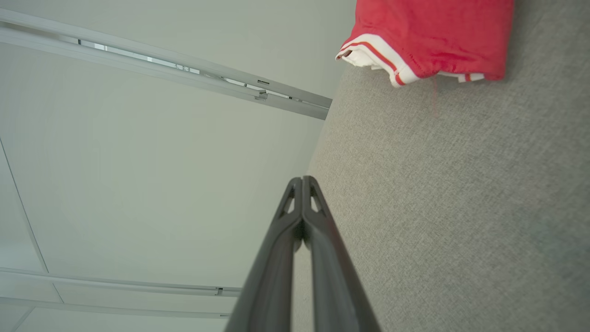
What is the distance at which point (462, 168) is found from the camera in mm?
153

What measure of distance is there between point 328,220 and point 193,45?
718 mm

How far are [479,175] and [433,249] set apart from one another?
0.061 m

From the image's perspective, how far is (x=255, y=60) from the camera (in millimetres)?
664

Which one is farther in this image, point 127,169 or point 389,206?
point 127,169

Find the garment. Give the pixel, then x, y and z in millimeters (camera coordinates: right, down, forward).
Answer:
(433, 36), at (93, -87, 151)

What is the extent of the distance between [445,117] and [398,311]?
0.158 meters

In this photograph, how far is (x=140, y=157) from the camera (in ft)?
2.494

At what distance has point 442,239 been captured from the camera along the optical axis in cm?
15.8

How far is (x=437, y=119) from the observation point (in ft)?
0.587

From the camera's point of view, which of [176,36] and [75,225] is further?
[75,225]

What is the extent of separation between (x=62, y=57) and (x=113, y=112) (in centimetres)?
18.2

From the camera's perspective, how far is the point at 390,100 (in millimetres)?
240

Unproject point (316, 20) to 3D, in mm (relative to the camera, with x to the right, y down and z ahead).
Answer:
(59, -402, 629)

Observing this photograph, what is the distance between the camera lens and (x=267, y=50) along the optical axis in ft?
2.148

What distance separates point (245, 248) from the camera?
40.80 inches

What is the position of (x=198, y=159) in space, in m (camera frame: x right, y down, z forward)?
(-0.336, -0.021, 0.790)

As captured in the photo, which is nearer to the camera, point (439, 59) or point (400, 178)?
point (439, 59)
